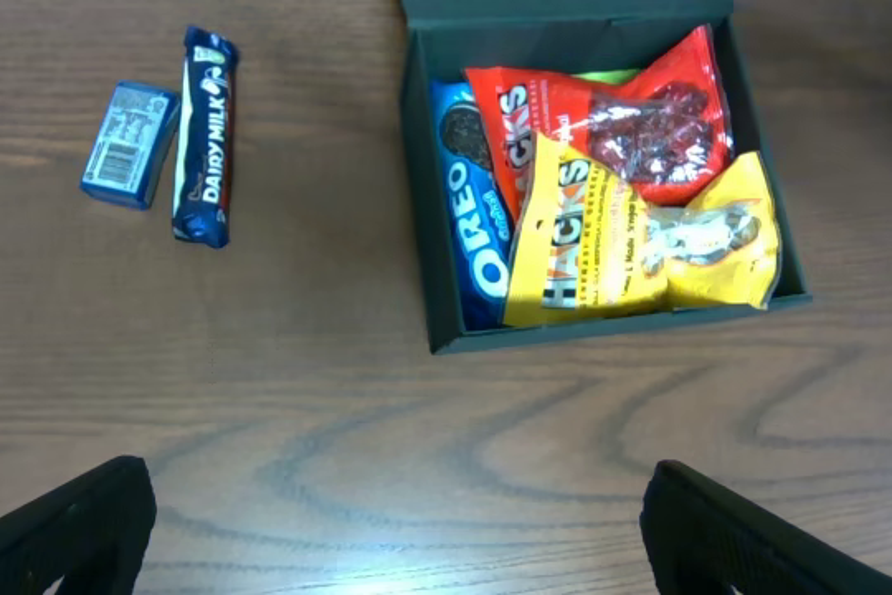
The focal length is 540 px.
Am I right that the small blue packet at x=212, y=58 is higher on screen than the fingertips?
Yes.
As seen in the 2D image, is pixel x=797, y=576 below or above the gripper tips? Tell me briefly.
Pixel x=797, y=576 appears below the gripper tips in the 2D image.
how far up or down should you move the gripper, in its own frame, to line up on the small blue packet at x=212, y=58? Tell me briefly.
Go 6.0 cm up.
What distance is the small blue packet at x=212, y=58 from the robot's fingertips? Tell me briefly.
The gap is 34.2 cm.
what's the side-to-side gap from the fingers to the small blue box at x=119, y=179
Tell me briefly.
About 17.0 cm left, I think.
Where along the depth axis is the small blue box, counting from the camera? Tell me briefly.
About 33.2 cm.
